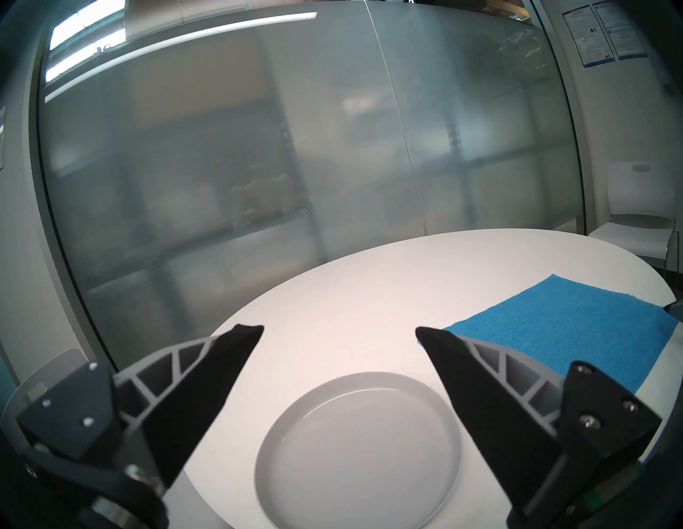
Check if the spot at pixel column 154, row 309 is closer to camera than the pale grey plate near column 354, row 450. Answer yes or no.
No
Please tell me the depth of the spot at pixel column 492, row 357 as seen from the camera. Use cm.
7.8 centimetres
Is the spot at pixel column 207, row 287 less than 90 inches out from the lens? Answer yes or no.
Yes
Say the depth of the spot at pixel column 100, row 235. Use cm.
77.6 centimetres
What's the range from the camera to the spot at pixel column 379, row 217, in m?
1.072 metres
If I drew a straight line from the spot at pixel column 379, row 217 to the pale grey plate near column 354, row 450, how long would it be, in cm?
93.6 centimetres
